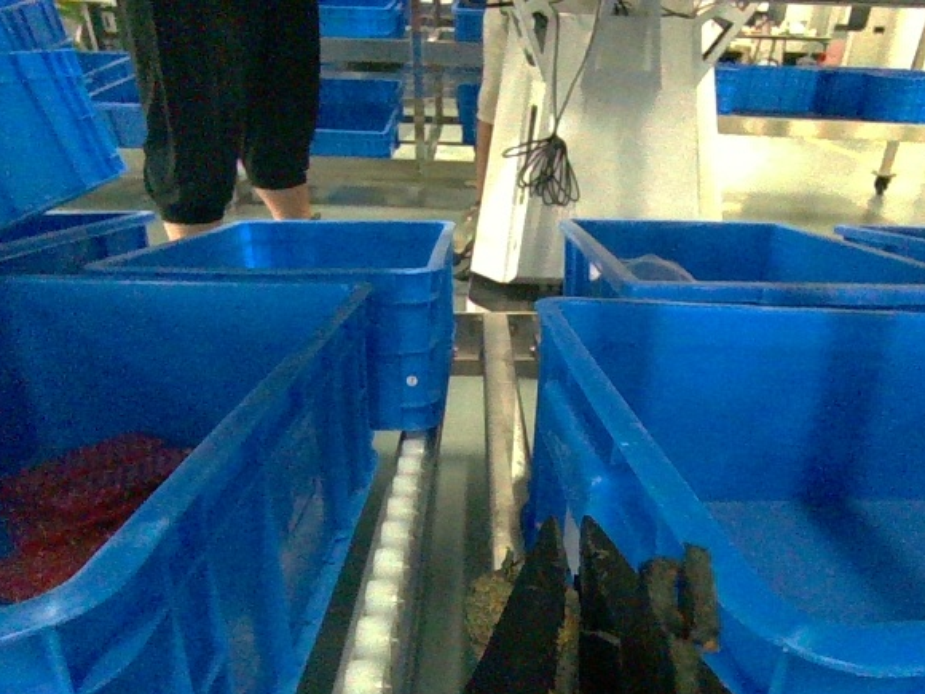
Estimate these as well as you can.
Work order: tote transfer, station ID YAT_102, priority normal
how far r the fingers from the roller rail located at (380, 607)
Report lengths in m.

approx. 0.353 metres

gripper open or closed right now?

The gripper looks closed, with its fingers together.

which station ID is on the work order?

YAT_102

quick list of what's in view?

blue bins, roller track, metal shelving, people's legs, bundled cable, gripper

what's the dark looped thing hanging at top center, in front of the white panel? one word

cable

